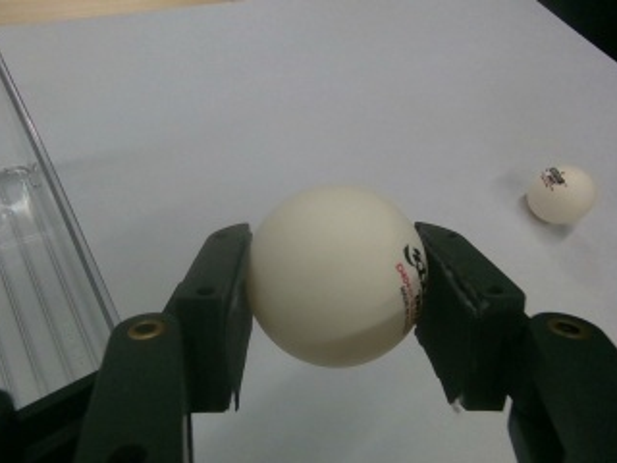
The camera sees point <598, 272> at a depth of 289 mm.
Between point <151, 344> and point <465, 209>, the greater distance from the camera belongs to point <465, 209>.
Judging by eye, point <172, 132> is 250 mm from the camera.
Seen from the camera, of point <62, 70> and point <29, 141> the further one is point <62, 70>.
